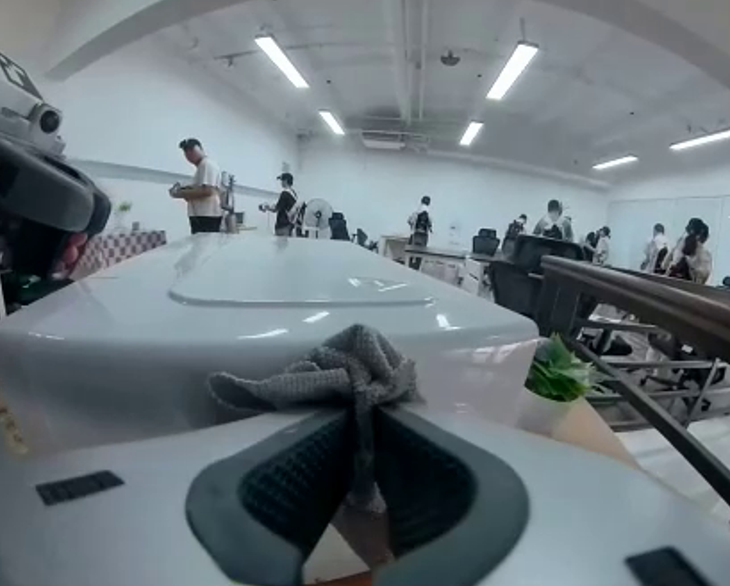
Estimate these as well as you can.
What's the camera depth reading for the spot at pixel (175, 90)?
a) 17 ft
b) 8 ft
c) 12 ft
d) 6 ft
b
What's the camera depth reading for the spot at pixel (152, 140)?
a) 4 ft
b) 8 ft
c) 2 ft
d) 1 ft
b
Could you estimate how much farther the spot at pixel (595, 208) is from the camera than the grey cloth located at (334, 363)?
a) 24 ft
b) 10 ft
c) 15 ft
c
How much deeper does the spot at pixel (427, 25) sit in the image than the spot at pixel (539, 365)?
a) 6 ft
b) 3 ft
a
